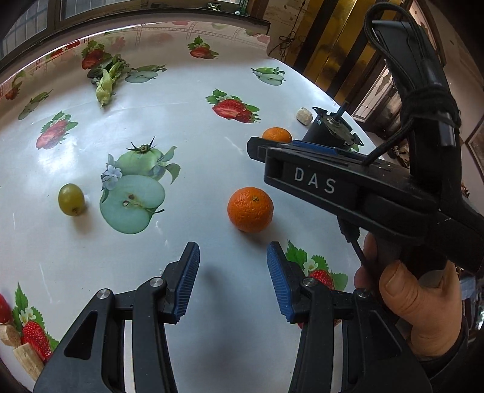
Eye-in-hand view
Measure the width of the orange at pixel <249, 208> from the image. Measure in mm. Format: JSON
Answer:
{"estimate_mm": 35}
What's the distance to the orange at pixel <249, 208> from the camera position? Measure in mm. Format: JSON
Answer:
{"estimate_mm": 134}
